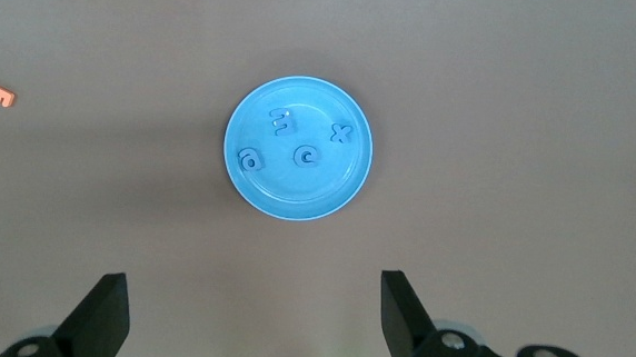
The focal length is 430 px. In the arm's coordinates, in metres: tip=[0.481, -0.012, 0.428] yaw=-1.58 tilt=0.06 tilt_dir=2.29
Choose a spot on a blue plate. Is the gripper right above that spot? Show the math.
Blue plate: pixel (298, 135)
Where the gripper would land: (286, 117)
Gap right in the image ≈ 0.016 m
Gap up in the image ≈ -0.025 m
Image right, in the arm's axes = (cos(yaw), sin(yaw)) = (cos(-1.58), sin(-1.58)) = (-0.009, -1.000)
Image up, in the arm's axes = (-sin(yaw), cos(yaw)) = (1.000, -0.009)
Move = gap right × image right + gap up × image up = 0.016 × (-0.009, -1.000) + (-0.025) × (1.000, -0.009) = (-0.025, -0.016) m
Target = tip + move = (0.481, -0.012) + (-0.025, -0.016) = (0.456, -0.028) m
Length of the move = √((-0.025)² + (-0.016)²) = 0.030 m
Lined up (within 0.02 m)? 0.030 ≥ 0.02, so no
